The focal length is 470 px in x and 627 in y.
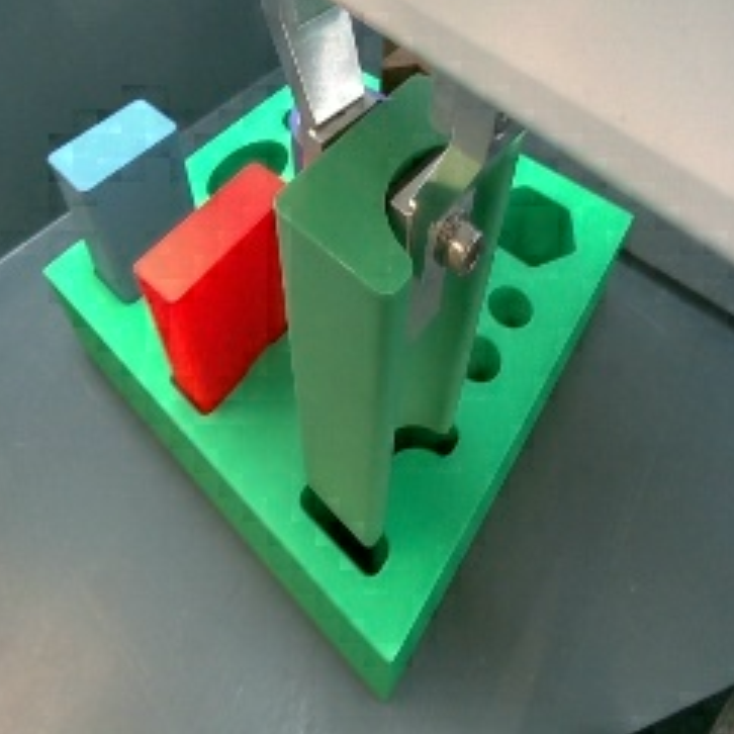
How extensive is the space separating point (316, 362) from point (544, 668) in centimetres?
14.8

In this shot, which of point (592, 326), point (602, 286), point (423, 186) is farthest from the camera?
point (592, 326)

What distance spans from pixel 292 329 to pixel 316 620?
0.345 ft

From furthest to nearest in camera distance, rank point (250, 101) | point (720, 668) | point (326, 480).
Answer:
point (250, 101)
point (720, 668)
point (326, 480)

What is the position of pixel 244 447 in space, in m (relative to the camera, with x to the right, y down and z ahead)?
(-0.051, 0.025, 0.194)

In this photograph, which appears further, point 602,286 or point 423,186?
point 602,286

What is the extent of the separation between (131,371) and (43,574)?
0.085 metres

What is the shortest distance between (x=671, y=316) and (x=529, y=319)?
0.128m

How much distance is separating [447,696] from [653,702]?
8.6cm

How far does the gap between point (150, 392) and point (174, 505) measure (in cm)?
5.1

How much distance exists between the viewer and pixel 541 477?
246mm

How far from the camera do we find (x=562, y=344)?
0.733 feet

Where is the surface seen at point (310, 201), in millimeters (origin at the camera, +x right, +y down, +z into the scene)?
(-14, -31, 117)

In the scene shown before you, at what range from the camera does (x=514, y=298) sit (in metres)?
0.244

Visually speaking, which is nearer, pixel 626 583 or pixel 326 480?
pixel 326 480

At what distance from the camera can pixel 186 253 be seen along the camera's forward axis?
6.87 inches

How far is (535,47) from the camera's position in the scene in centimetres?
6.7

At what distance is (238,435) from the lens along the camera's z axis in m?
0.197

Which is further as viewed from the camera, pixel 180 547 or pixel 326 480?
pixel 180 547

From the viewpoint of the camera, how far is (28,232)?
1.068 ft

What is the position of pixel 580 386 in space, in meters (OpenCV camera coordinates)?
(0.123, 0.009, 0.274)

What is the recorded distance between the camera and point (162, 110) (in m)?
0.375

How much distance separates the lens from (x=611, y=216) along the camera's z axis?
268 millimetres
